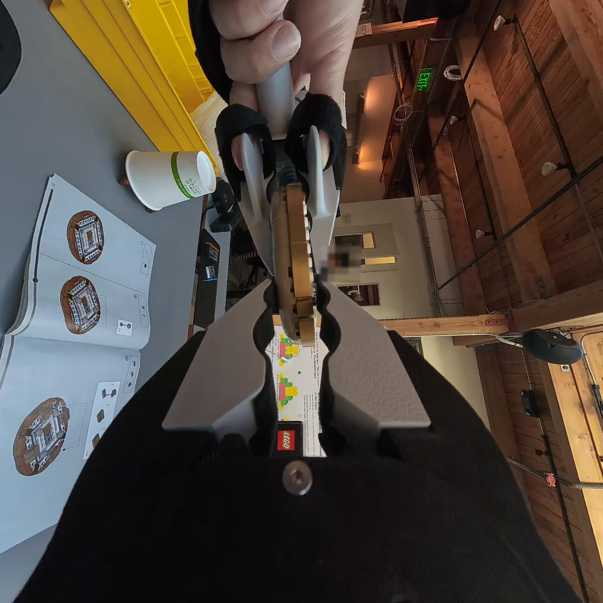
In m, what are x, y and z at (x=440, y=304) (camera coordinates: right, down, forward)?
(2.403, 0.057, 4.375)

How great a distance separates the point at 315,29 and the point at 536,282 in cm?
369.5

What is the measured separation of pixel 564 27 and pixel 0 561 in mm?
4231

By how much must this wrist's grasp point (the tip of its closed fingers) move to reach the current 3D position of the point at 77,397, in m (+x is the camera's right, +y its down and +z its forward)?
(-0.272, 0.131, 0.156)

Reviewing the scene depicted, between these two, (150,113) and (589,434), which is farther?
(589,434)

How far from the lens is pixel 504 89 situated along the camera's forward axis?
3.37 metres

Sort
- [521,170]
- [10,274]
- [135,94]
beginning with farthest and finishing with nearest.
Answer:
[521,170] > [135,94] > [10,274]

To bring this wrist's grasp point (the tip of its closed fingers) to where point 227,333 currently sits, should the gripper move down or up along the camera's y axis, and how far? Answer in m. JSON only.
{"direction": "down", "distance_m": 0.025}

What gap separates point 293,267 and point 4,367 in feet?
1.04

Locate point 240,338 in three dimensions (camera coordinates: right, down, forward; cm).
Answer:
(-2.2, 1.3, 9.0)

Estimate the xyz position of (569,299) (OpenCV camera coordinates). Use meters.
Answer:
(2.115, -0.014, 1.994)

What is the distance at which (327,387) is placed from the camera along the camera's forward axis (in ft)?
0.24

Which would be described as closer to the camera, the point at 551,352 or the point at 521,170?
the point at 551,352

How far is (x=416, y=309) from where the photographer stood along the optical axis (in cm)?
467.0

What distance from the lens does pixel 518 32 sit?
3022 millimetres

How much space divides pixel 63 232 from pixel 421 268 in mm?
5278

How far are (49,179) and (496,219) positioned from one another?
467.9 centimetres

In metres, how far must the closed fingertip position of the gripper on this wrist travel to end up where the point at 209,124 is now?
0.55

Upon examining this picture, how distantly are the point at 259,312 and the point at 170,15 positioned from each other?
2.137 ft

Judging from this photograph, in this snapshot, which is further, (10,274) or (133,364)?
(133,364)

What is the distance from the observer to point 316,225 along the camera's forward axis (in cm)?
16.5

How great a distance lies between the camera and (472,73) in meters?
3.67

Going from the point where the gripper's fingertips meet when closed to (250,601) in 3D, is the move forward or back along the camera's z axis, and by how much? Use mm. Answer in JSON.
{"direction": "back", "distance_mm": 116}

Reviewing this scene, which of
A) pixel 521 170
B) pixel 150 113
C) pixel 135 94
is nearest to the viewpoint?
pixel 135 94

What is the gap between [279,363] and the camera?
0.55 m

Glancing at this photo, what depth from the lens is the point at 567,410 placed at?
95.89 inches

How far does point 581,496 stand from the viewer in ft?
7.47
